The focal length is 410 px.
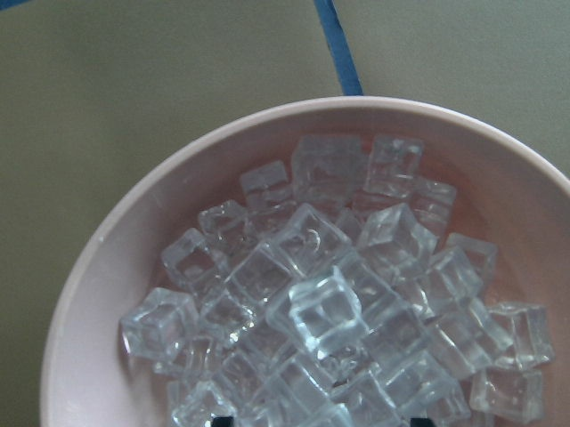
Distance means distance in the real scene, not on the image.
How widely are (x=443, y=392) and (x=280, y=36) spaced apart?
189mm

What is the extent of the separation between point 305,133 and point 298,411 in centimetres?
11.4

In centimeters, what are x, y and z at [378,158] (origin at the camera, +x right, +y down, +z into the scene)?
(3.6, -2.1, 15.9)

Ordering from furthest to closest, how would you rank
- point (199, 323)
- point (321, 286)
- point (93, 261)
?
point (199, 323)
point (321, 286)
point (93, 261)

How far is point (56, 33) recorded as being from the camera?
0.713ft

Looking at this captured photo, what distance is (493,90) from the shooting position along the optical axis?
227mm

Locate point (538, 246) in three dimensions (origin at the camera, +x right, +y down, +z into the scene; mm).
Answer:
(99, 14, 162)

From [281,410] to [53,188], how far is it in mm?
165

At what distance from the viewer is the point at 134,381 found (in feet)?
0.586

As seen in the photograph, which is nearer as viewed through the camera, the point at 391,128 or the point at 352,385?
the point at 391,128

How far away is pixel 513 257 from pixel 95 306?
0.557 feet

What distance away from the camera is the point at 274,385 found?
174 millimetres

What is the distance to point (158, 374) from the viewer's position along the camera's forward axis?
0.618ft

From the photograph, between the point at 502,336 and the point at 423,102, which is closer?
the point at 502,336

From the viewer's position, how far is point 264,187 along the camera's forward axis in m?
0.175

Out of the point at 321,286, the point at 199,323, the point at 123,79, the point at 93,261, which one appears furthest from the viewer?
the point at 123,79

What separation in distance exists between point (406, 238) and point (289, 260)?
0.048 metres

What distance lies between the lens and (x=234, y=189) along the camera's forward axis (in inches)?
6.96

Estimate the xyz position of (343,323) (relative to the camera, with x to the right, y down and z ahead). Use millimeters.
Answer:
(20, 40, 147)

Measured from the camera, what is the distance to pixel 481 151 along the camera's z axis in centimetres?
13.8

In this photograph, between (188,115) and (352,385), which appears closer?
(352,385)

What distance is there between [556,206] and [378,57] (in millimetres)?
125

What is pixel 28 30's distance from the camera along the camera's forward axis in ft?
0.712
